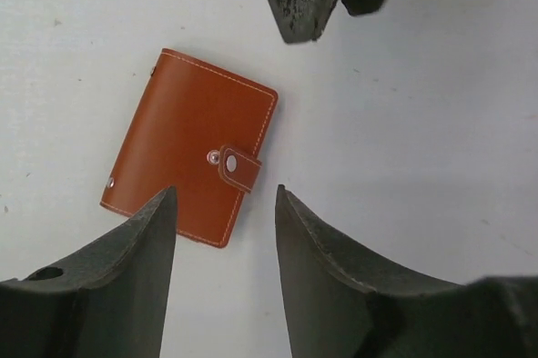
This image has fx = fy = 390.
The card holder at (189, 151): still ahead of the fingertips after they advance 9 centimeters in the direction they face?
No
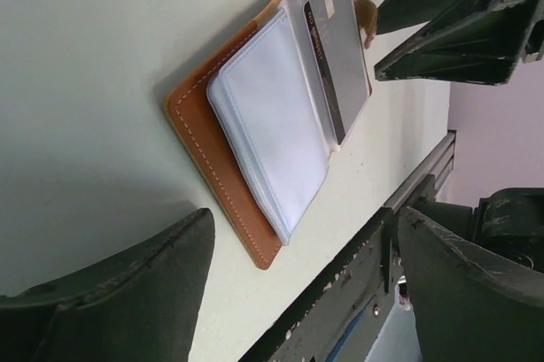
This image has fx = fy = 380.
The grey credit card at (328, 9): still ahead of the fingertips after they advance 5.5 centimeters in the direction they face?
Yes
